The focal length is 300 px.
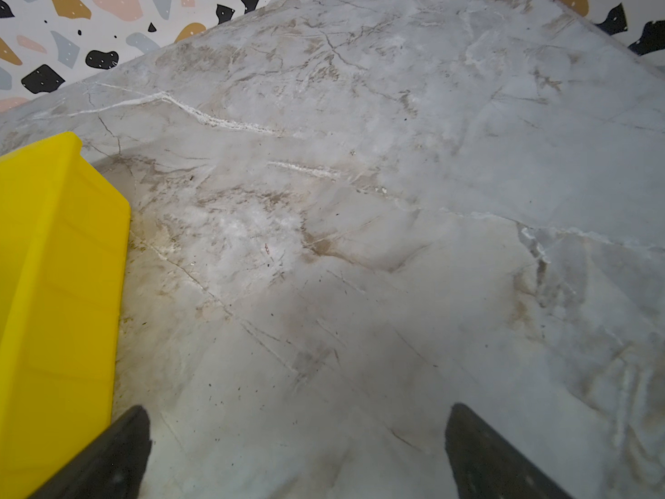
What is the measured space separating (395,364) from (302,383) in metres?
0.055

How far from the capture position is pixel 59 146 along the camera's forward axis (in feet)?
0.646

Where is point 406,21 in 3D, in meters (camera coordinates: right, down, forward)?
(0.077, -0.226, 0.332)

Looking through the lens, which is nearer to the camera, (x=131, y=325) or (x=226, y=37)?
(x=131, y=325)

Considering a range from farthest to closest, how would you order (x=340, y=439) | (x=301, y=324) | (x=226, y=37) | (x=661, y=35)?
1. (x=226, y=37)
2. (x=661, y=35)
3. (x=301, y=324)
4. (x=340, y=439)

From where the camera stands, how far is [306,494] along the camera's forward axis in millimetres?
157

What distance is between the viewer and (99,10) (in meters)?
0.382

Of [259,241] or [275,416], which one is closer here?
[275,416]

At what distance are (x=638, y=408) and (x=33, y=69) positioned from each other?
71.4 cm

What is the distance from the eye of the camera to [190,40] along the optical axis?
1.303 feet

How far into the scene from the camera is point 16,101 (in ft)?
1.407

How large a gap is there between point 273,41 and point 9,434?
1.302ft

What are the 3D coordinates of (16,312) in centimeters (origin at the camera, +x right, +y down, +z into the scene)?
(-15.9, 3.0, 13.7)

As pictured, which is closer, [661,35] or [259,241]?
[259,241]

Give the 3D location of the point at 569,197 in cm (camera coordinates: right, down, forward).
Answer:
(15.0, -3.1, 21.4)

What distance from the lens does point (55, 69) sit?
1.361 ft

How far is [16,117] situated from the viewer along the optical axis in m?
0.386

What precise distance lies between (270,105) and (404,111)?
13.1cm

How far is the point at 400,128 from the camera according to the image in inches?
10.34

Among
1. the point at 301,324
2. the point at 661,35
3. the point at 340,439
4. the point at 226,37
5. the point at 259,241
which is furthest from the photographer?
the point at 226,37

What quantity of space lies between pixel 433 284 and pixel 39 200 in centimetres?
30.7

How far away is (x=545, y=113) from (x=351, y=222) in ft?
0.542

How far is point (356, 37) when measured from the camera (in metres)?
0.333
